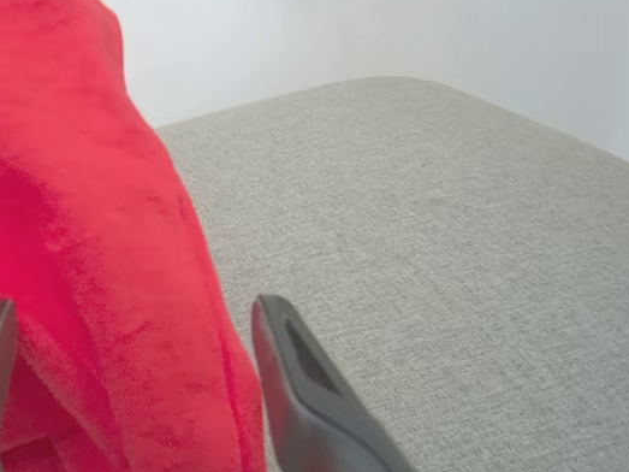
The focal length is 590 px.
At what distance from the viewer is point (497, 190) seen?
13.38 inches

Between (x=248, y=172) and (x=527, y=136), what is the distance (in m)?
0.17

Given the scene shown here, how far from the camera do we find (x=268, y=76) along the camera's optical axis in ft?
2.13

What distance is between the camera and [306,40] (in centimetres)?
64.8

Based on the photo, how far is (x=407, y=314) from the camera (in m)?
0.25

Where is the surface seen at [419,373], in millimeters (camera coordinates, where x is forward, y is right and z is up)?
(223, 37, -50)

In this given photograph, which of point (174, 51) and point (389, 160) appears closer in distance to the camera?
point (389, 160)

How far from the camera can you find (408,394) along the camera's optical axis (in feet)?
0.71

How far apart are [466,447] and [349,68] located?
540mm

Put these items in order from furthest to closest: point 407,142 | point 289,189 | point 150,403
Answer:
point 407,142 > point 289,189 > point 150,403

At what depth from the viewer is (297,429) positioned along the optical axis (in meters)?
0.09

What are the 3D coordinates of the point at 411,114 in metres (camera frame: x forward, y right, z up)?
(0.448, 0.064, 0.082)

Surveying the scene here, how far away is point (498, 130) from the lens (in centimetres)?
42.2

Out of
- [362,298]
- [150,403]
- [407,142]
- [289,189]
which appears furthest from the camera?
[407,142]

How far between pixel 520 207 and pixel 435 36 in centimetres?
42.6

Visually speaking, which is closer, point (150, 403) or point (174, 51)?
point (150, 403)

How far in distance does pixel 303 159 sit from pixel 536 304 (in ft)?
0.56

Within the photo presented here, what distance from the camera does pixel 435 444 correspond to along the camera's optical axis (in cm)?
19.8

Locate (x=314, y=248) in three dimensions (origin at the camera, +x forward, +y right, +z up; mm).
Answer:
(291, 0, -6)

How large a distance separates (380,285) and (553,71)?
0.59 metres

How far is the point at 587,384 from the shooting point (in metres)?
0.22

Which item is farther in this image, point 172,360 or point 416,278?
point 416,278

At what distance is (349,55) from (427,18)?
0.291 ft
